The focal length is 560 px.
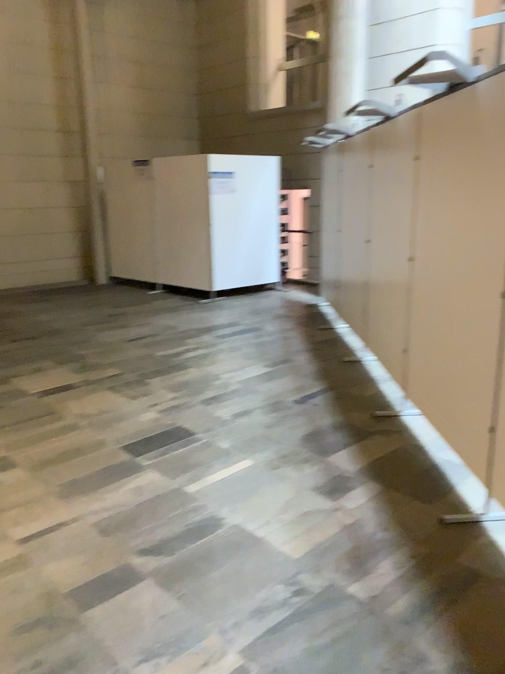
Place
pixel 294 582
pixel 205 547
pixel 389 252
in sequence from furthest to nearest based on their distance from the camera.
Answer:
pixel 389 252, pixel 205 547, pixel 294 582

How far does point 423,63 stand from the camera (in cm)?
231

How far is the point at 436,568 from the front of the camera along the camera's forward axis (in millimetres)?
2258

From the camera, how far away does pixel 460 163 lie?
2643mm

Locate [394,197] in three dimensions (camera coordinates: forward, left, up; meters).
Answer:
(3.69, -0.93, 0.91)

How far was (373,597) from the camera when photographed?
6.90ft

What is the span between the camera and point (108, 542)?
244cm

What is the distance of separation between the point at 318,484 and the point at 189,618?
3.55 feet

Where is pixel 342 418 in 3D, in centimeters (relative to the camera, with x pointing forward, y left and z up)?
(375, -59, -56)

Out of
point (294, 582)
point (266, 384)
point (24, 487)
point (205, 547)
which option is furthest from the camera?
point (266, 384)

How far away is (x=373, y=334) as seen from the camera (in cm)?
452

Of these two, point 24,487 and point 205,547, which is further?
point 24,487

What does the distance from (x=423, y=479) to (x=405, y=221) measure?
1.58 meters

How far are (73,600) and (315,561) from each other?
96 cm

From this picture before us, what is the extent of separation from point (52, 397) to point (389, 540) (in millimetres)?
2722

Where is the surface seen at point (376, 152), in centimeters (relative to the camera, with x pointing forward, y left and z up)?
(416, -91, 136)

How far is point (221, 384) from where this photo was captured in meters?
4.40

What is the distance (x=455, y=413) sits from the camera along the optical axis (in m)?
2.84

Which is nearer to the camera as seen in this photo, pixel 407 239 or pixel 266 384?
pixel 407 239

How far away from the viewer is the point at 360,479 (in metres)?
2.95

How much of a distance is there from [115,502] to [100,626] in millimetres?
815

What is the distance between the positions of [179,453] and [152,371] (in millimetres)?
1517

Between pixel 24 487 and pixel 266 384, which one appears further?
pixel 266 384
